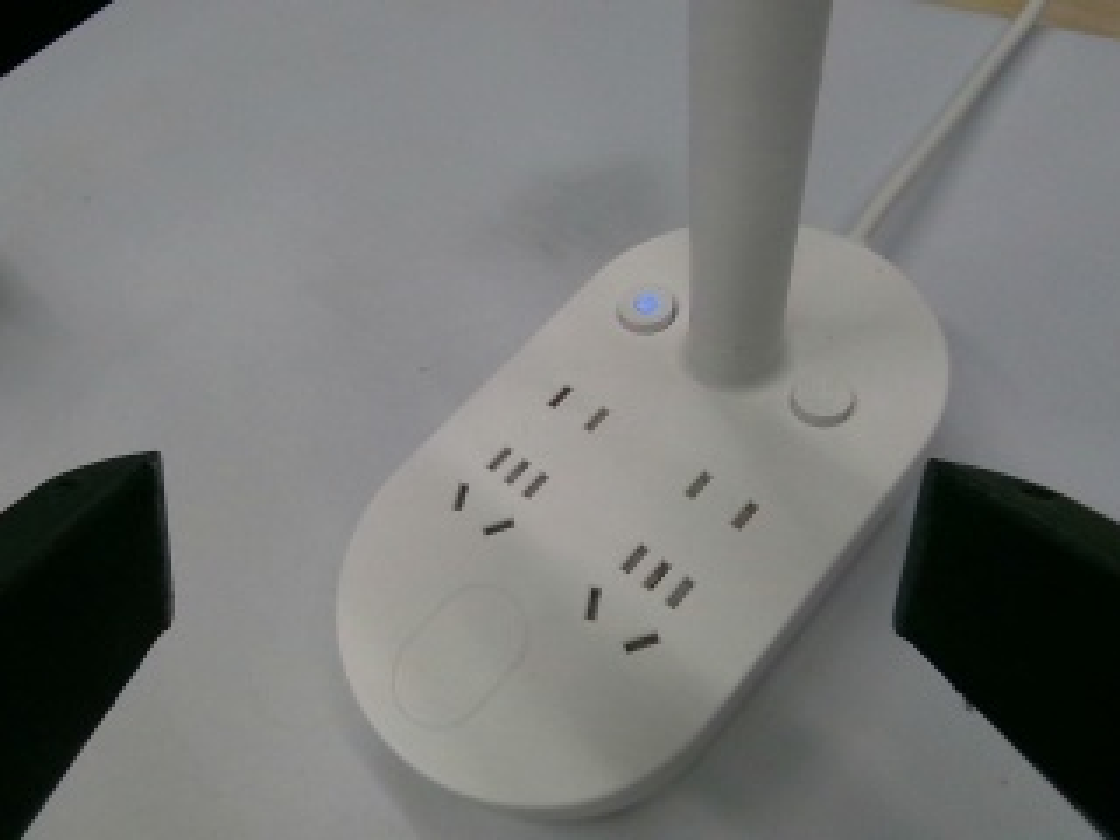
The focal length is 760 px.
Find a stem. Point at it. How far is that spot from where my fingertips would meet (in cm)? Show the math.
Where the fingertips would meet: pixel (514, 464), depth ≈ 11.2 cm
Stem: pixel (757, 173), depth ≈ 13.8 cm
Forward = object depth − fingertip depth = 13.8 − 11.2 = 2.6 cm
Right of the fingertips ≈ 4.6 cm
Down from the fingertips ≈ -5.1 cm
Straight-line distance = √(forward² + right² + down²) = √(2.6² + 4.6² + (-5.1)²) = 7.3 cm
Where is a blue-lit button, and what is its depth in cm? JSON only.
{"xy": [652, 309], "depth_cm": 20.9}
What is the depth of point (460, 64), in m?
0.35
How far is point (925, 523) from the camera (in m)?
0.09
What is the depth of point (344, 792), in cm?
19.4
